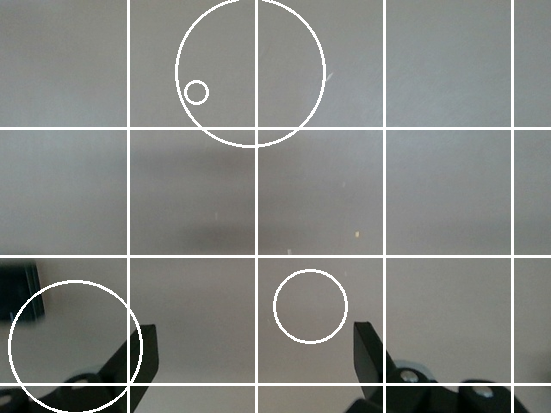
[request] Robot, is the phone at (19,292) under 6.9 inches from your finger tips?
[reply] No.
